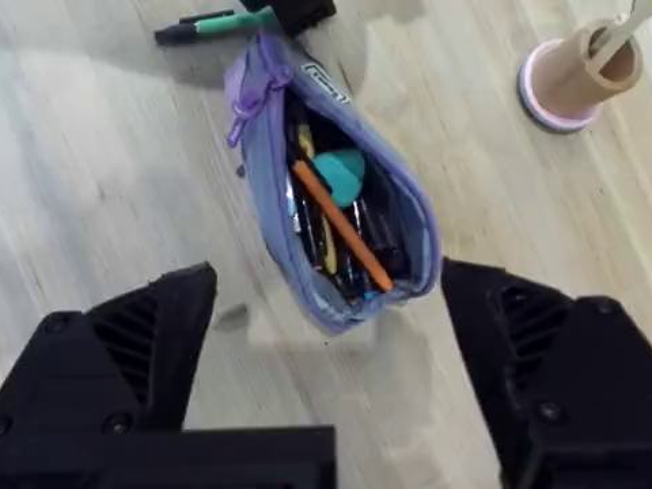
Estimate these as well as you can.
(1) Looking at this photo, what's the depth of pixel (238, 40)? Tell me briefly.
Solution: It's about 39.7 cm away.
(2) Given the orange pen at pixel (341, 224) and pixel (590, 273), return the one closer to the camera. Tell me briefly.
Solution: The orange pen at pixel (341, 224), it seems.
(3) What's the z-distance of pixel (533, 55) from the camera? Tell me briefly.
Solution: Depth: 42.5 cm.
